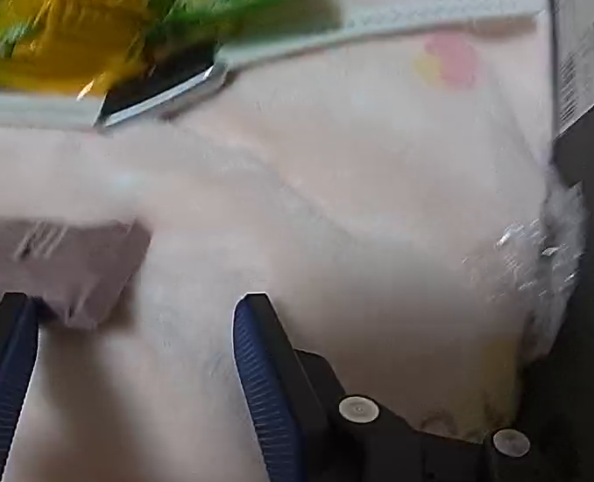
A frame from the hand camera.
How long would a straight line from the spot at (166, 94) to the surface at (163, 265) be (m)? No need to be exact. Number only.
0.05
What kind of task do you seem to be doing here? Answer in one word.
Grasping
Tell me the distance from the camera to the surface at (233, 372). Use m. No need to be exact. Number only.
0.13
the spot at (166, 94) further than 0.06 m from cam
yes
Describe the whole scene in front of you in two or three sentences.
My gripper's two dark blue and black jaws are over a pale pinkish, soft-looking surface, with a brownish-mauve item near the left jaw. Along the top there is something shiny in yellow and green beside a white strip and a black piece. Crinkled clear plastic lies at the right edge, next to a dark area.
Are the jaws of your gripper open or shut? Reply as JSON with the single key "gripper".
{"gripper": "open"}
